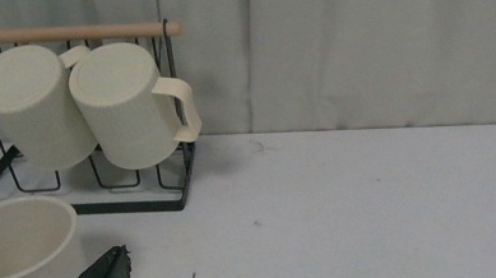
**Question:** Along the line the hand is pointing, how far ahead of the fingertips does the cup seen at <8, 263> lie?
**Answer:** 22.0 centimeters along the approach axis.

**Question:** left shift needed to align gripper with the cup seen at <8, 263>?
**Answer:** Yes.

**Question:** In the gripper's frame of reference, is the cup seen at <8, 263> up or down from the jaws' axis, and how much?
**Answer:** You'd move 22.0 centimeters down.

